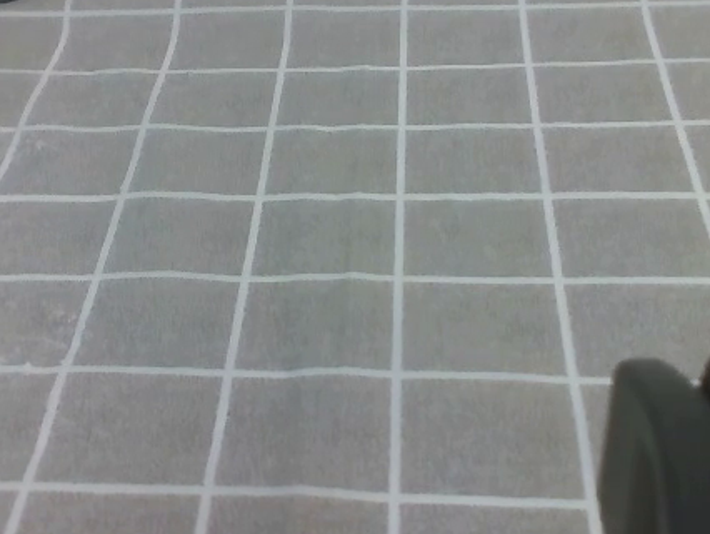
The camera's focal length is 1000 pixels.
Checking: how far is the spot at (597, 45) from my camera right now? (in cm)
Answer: About 40.4 centimeters from the camera.
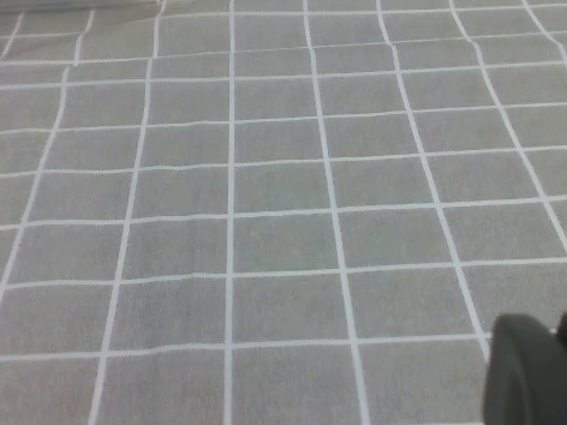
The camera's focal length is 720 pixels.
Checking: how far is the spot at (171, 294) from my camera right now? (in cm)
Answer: About 30.3 centimeters from the camera.
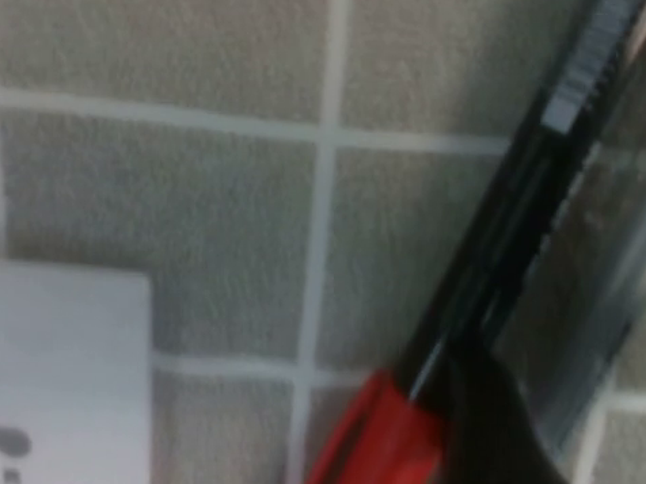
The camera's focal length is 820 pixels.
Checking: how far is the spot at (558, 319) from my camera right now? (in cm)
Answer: About 13.2 centimeters from the camera.
